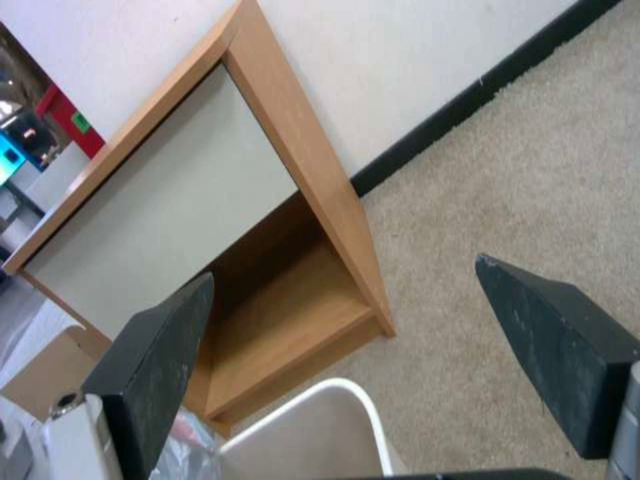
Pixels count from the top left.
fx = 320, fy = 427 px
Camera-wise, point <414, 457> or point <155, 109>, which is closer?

Point <155, 109>.

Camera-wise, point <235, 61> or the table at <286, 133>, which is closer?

Point <235, 61>.

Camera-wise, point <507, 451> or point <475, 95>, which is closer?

Point <507, 451>.

